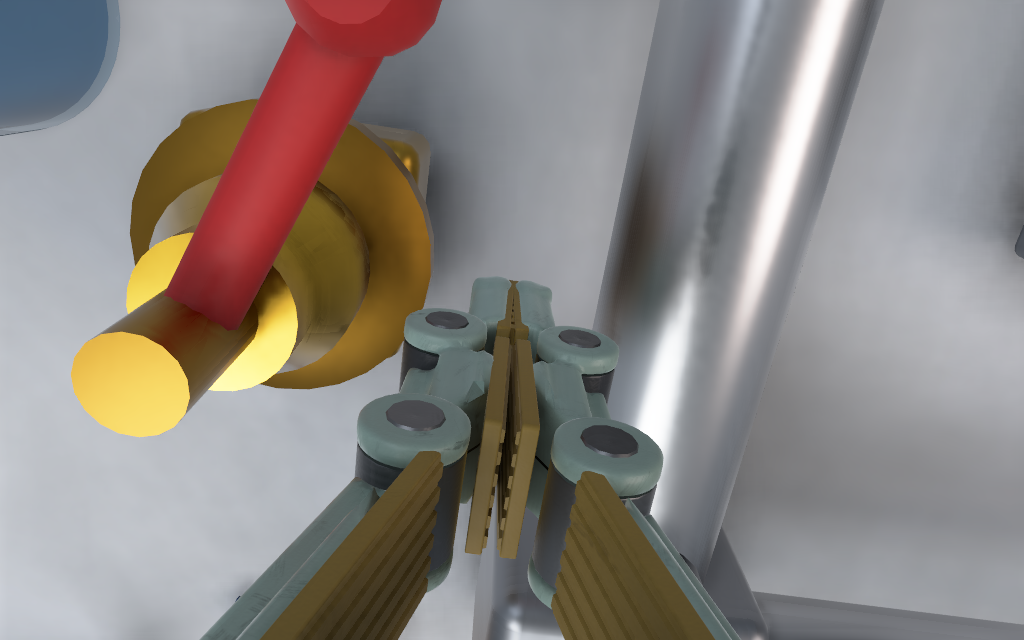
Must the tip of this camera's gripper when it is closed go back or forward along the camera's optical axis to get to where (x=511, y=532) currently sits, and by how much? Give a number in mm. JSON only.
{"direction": "back", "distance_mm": 63}

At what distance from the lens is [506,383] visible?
0.15 metres

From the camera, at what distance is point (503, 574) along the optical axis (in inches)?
10.78

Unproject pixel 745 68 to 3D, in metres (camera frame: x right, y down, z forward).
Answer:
(0.066, -0.071, 0.196)

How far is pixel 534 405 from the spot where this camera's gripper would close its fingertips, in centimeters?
6.4

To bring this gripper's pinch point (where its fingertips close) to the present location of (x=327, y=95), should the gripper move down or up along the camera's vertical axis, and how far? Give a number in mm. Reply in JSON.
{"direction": "up", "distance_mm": 59}

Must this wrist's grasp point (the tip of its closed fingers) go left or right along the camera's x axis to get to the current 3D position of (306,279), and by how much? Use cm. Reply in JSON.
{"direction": "left", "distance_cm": 6.0}

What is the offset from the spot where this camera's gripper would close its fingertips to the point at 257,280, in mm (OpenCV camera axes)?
(-62, -19, -31)

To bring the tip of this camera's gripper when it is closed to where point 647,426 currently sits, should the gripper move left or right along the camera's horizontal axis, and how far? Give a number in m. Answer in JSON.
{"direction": "right", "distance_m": 0.048}

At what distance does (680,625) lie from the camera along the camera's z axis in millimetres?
90

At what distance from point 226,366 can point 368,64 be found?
0.08 m

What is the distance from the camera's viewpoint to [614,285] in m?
0.24

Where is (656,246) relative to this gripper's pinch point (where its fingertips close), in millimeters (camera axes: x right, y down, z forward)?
(48, -33, 17)

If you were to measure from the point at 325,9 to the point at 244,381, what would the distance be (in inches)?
4.49

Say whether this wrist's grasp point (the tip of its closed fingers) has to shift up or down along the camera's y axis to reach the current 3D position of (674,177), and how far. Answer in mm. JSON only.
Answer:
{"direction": "up", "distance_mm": 53}

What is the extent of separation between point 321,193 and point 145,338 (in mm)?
93

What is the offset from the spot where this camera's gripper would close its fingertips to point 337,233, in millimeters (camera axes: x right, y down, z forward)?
(-54, -37, 16)

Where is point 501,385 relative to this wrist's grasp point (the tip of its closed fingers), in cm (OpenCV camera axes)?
(0.0, 0.4, -5.7)

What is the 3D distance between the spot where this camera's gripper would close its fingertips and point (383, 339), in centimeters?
7.5

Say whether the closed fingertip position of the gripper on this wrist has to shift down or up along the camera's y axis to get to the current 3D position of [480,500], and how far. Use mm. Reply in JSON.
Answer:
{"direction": "down", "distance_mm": 27}
